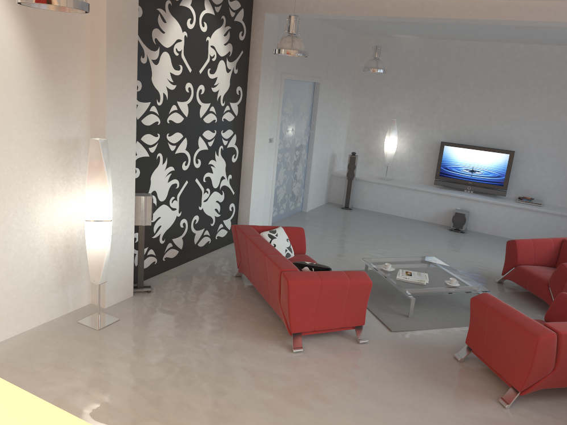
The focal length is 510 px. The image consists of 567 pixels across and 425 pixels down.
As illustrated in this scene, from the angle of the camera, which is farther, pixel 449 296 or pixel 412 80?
pixel 412 80

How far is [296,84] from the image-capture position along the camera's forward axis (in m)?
8.69

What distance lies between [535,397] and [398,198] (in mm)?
6184

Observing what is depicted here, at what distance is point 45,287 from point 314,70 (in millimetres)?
6032

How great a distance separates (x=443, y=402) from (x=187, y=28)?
4.69 meters

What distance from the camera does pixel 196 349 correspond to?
15.1ft

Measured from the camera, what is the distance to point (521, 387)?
412 centimetres

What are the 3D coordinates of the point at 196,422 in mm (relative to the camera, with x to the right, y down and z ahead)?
(-628, 1510, 3644)

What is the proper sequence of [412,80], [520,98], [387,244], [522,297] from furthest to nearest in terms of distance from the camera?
[412,80]
[520,98]
[387,244]
[522,297]

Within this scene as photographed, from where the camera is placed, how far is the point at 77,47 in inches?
179

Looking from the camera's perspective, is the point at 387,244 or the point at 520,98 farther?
the point at 520,98

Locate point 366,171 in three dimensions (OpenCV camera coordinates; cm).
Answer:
(182, -89, 1107)

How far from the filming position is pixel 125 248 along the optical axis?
532 centimetres

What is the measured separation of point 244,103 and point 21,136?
3.50 m

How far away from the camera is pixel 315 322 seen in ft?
15.9

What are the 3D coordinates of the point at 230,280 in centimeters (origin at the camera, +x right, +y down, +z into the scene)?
(-65, 84, 623)

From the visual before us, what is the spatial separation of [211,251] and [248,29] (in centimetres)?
312

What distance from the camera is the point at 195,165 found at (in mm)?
6451

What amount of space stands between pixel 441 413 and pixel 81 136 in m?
3.98

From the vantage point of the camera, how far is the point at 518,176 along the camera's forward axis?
969 centimetres

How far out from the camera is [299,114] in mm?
9040

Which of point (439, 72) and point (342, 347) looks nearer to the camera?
point (342, 347)

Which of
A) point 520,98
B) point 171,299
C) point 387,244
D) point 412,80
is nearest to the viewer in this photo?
point 171,299
